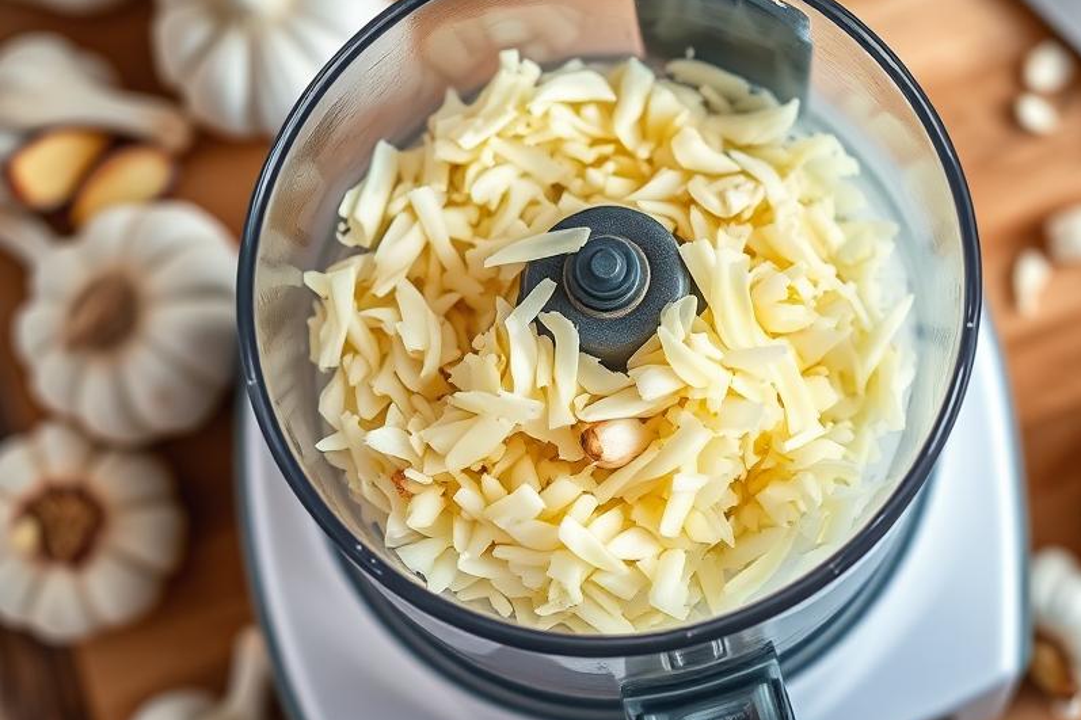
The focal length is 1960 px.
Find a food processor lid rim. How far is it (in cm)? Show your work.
Position in the image: (697, 627)
Edge pixels: (364, 566), (870, 33)
Span in pixels = sqrt((870 - 364)^2 + (566 - 33)^2) = 735 px
True span ≈ 12.0 cm
Distance = focal length * true span / span in pixels = 1960 * 12.0 / 735 = 32.0 cm
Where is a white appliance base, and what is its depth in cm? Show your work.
Position in the image: (855, 685)
Edge pixels: (266, 629), (1021, 585)
Span in pixels = sqrt((1021 - 266)^2 + (629 - 585)^2) = 756 px
True span ≈ 14.7 cm
Distance = focal length * true span / span in pixels = 1960 * 14.7 / 756 = 38.1 cm
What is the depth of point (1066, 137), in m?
0.447
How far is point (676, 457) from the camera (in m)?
0.311
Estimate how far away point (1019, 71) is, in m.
0.448
